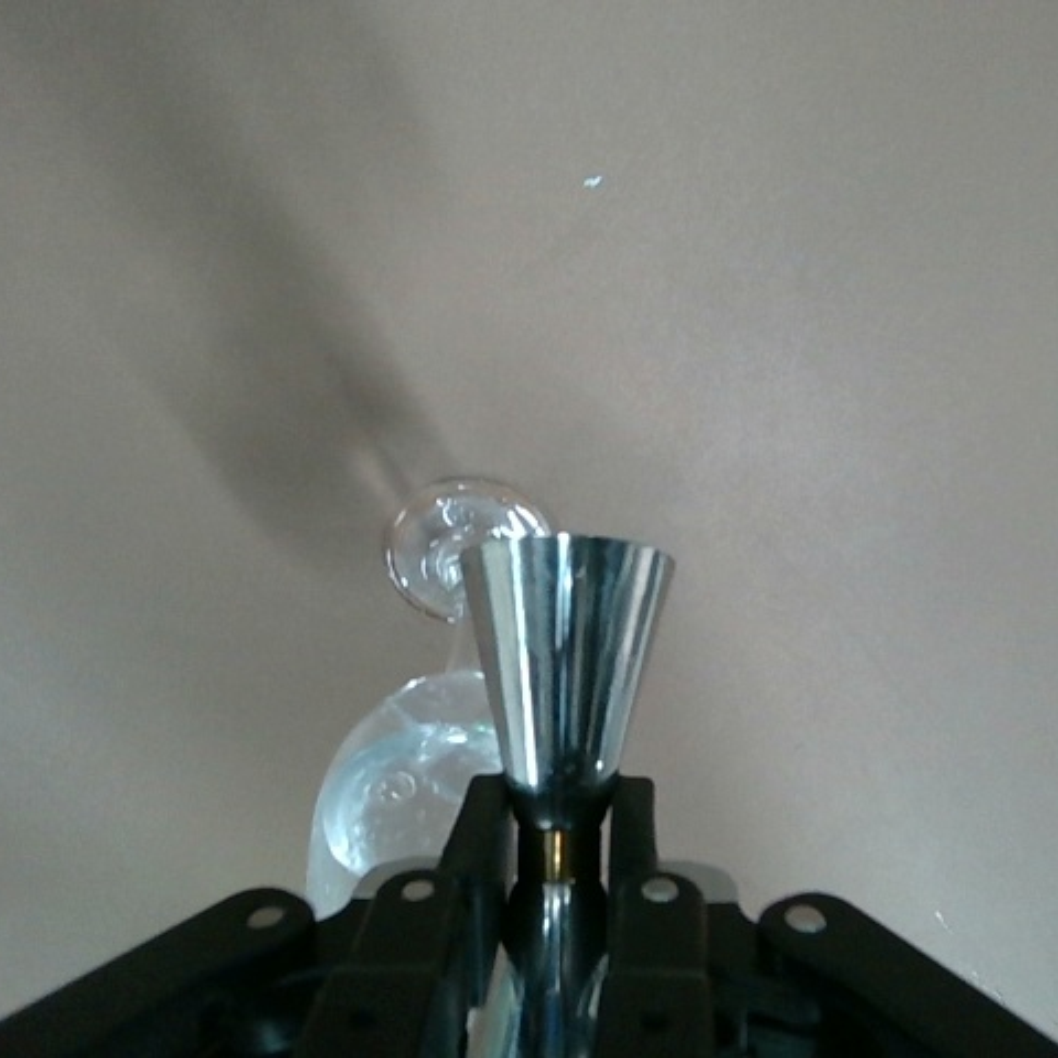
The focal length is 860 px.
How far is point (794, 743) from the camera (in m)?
0.440
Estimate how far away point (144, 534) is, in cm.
33.5
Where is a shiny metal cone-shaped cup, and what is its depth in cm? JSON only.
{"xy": [565, 607], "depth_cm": 14.2}
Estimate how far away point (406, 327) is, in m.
0.305
